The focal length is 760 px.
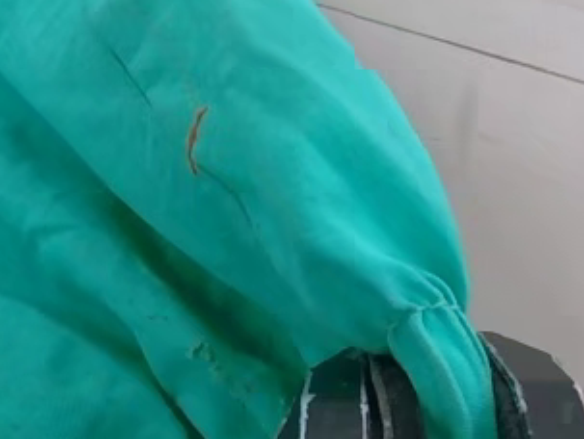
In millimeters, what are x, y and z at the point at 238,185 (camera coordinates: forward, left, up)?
(98, 7, 4)

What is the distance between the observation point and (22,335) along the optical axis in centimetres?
12.1

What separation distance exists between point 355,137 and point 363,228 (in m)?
0.012

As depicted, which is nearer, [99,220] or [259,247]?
[259,247]

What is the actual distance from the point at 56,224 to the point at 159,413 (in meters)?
0.038

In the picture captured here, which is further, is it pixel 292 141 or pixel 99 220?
pixel 99 220

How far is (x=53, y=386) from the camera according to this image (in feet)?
0.378

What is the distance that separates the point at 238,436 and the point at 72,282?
39mm

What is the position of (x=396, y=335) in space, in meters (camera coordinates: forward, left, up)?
(0.077, -0.011, -0.012)

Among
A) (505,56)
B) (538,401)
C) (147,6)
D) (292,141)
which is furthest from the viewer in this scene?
(505,56)

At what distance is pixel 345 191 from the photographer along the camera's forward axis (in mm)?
89

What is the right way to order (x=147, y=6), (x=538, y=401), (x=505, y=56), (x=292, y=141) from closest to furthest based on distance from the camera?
(x=538, y=401), (x=292, y=141), (x=147, y=6), (x=505, y=56)

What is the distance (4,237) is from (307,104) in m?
0.066

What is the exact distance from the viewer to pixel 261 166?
93mm

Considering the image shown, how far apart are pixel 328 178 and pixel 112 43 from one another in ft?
0.185

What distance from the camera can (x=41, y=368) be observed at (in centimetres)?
11.7

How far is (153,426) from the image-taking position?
0.368 feet

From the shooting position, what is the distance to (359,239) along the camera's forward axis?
85 mm

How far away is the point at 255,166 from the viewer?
0.094 metres

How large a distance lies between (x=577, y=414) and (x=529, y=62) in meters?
0.162

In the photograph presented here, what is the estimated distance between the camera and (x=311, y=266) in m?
0.085

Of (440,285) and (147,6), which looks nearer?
(440,285)

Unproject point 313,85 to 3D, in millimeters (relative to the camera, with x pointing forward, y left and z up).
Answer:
(96, -3, 17)
